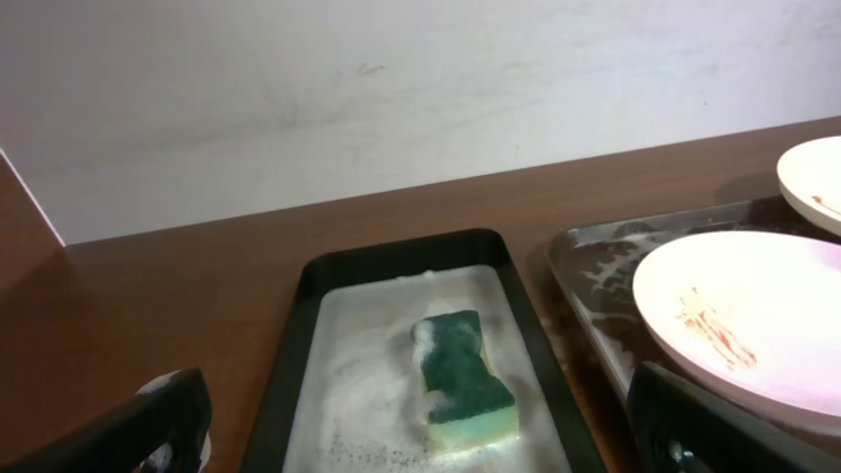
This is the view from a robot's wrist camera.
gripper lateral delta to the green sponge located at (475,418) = right by 3.1 cm
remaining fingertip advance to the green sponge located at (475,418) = 10.4 cm
